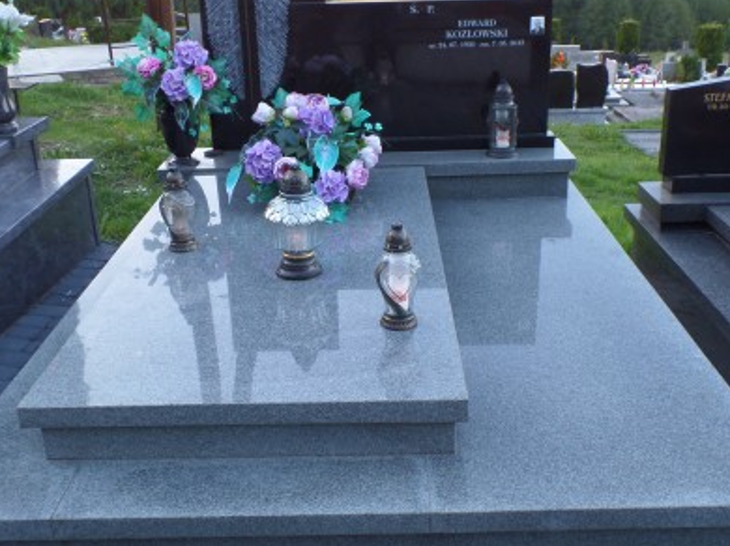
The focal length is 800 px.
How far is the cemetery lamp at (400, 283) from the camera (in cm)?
218.9
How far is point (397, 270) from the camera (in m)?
2.13
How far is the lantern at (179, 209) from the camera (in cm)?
277.4
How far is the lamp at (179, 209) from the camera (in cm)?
277.4
